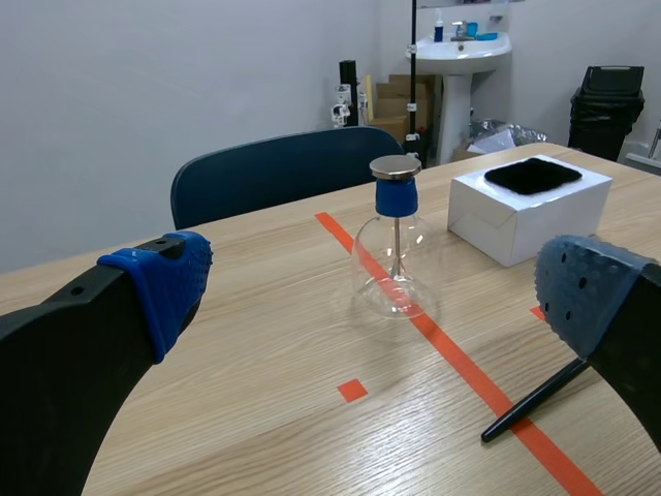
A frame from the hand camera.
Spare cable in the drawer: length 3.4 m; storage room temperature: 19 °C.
What distance is the flask at (392, 272) from the camera at?
0.39 metres

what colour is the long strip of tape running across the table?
The tape is orange-red.

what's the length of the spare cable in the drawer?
3.4 m

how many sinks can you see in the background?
There is one sink.

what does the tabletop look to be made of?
Wood or wood laminate

